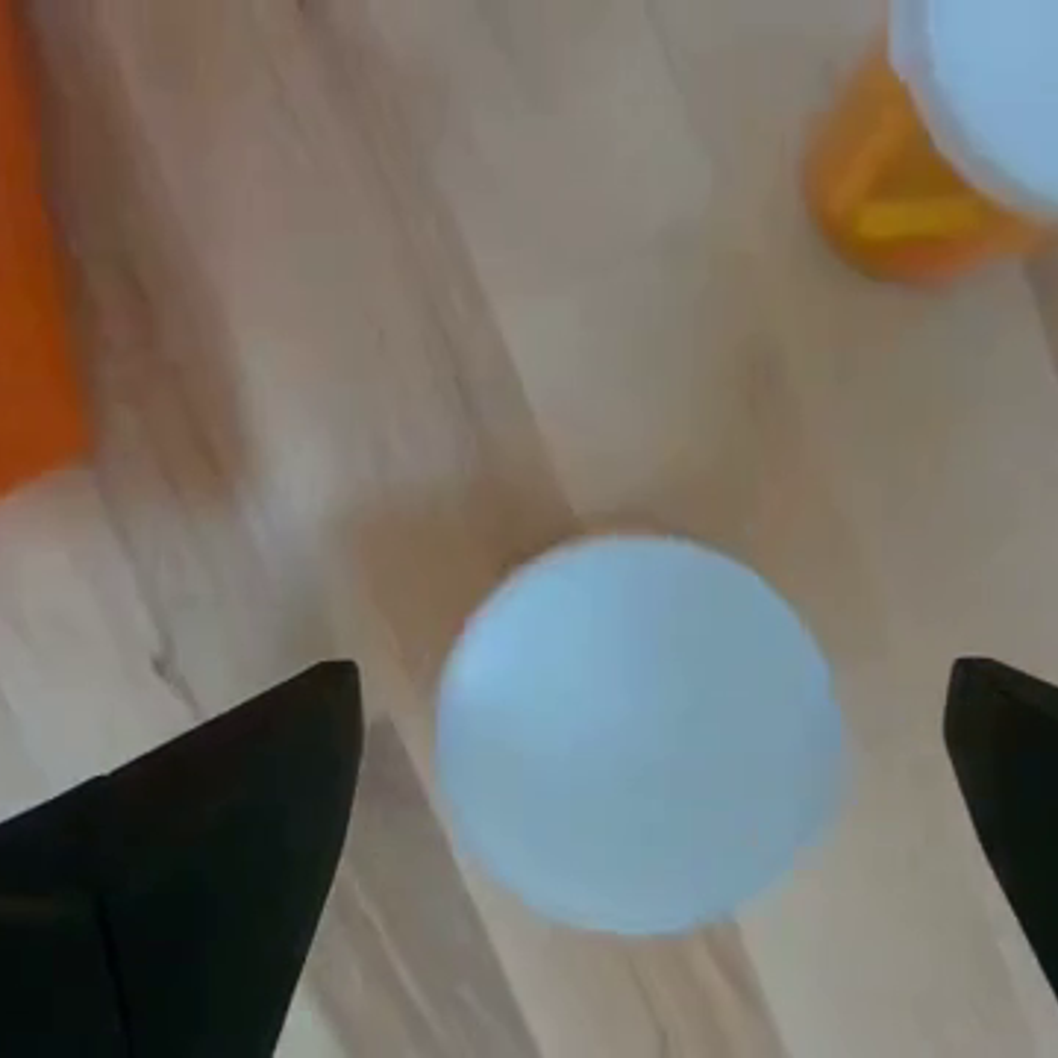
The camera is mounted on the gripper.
the white cap located at column 639, row 730 span across (mm): 44
the white cap located at column 639, row 730 distance from viewpoint (mm): 103
